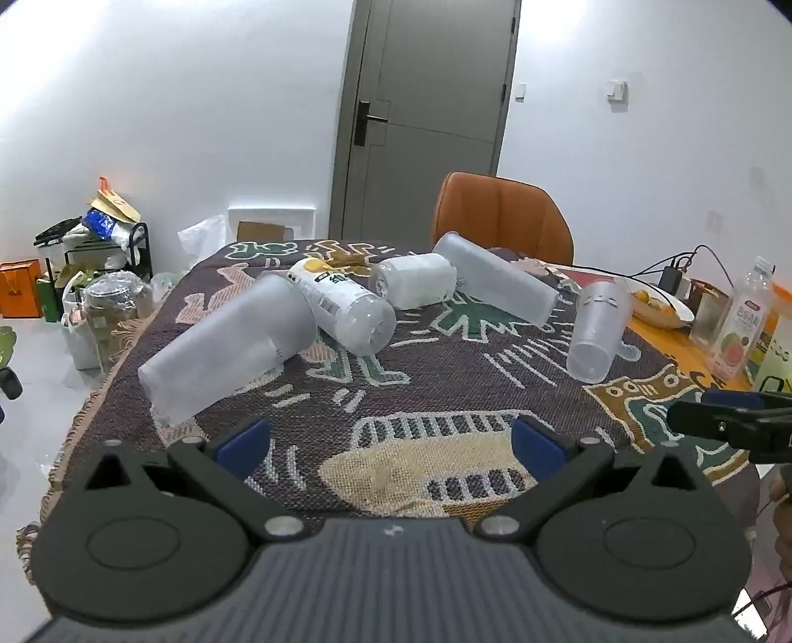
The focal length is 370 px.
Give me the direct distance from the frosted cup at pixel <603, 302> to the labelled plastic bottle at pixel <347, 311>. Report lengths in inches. I'd say 12.3 inches.
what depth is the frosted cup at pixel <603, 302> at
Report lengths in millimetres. About 405 millimetres from the camera.
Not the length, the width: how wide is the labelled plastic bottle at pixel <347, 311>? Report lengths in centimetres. Something like 5.7 centimetres.
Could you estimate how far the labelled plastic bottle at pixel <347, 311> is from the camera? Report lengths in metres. Roughly 0.343 metres from the viewpoint.
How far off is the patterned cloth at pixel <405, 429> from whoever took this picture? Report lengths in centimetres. Roughly 28.5 centimetres from the viewpoint.
